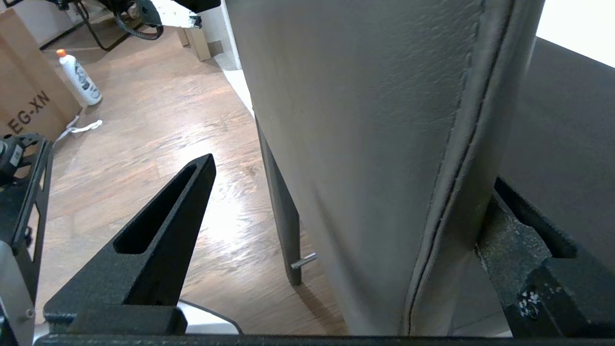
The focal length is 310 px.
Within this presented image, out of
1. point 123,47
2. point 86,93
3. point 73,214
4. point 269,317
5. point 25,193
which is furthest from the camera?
point 123,47

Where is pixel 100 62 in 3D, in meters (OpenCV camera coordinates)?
(-1.281, -0.687, 1.888)

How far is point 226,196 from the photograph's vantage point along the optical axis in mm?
1031

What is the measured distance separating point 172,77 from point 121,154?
59.4cm

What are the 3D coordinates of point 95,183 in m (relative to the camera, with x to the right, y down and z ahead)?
(-0.800, 0.033, 1.154)

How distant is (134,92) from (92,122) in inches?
10.15

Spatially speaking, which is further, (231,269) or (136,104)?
(136,104)

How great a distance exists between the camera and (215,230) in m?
0.939

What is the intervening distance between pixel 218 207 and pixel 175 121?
22.97 inches

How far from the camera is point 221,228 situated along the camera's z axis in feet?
3.092

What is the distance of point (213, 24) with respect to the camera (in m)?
1.624

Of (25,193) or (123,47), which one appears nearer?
(25,193)

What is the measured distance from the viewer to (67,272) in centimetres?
90.8

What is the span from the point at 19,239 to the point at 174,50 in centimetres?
183.0

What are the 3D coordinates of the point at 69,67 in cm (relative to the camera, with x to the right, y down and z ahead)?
(-108.8, -48.5, 139.7)

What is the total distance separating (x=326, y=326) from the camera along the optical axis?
714 mm

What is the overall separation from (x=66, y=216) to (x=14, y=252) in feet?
2.913

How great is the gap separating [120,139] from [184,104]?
0.314m

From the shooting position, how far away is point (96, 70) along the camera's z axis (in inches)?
71.56

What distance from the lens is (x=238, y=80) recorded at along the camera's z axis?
1.554 metres

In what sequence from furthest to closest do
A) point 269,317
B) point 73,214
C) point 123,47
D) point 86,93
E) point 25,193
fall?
point 123,47
point 86,93
point 73,214
point 269,317
point 25,193

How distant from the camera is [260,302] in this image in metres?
0.774
